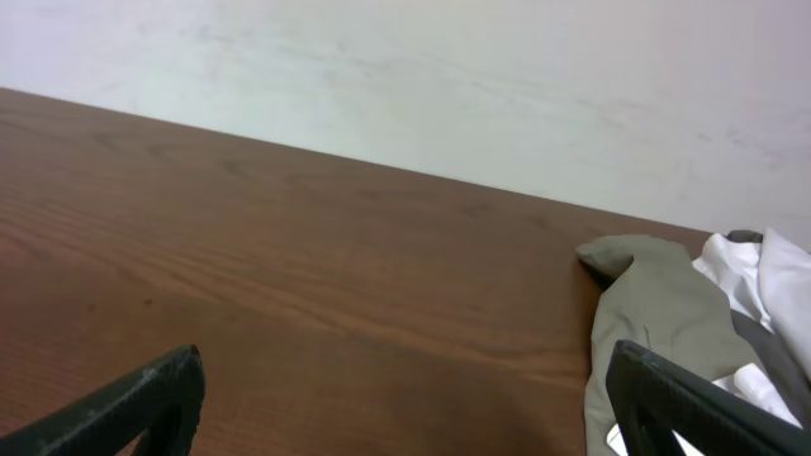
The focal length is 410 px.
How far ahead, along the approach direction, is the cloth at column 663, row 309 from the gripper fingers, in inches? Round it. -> approx. 7 inches
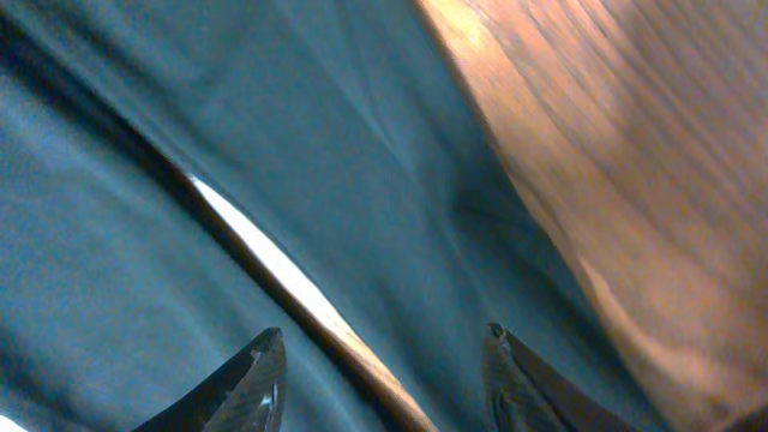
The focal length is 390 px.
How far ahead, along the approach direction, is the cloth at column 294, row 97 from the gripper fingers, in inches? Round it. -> approx. 4 inches
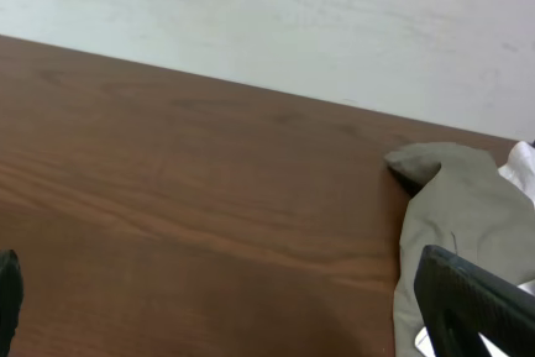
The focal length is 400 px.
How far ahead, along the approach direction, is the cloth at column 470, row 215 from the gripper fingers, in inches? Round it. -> approx. 7 inches
